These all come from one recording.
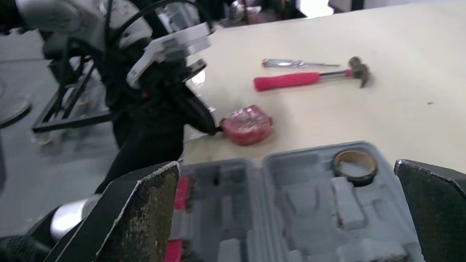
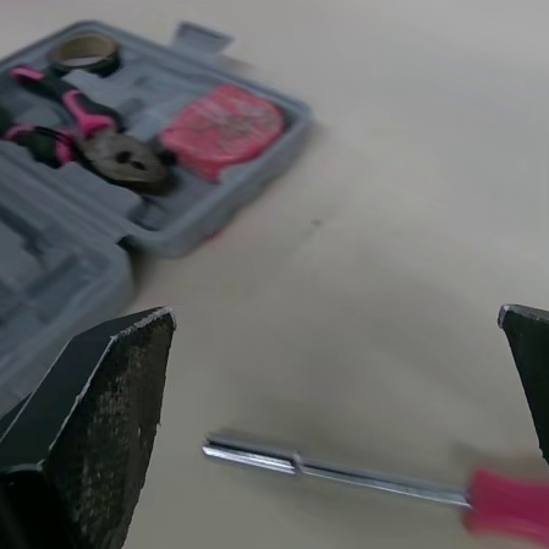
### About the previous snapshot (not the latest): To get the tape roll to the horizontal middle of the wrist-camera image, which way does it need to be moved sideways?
left

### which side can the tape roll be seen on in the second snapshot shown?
left

